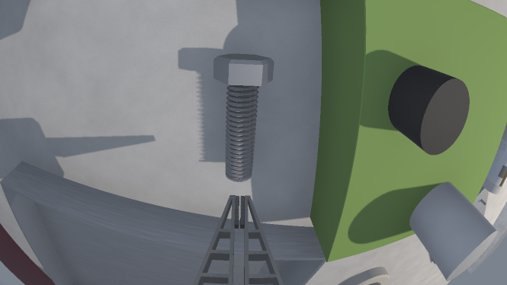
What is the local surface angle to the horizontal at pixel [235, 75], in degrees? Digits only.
0

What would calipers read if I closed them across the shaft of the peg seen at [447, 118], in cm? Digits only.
4.0

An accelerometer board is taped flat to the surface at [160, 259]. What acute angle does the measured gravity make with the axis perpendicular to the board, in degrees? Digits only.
0

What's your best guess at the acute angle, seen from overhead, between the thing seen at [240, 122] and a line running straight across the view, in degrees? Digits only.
86

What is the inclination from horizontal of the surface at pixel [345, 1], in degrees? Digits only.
90

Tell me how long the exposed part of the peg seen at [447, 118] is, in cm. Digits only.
2.7

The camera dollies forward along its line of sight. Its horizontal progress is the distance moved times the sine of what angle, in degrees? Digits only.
29

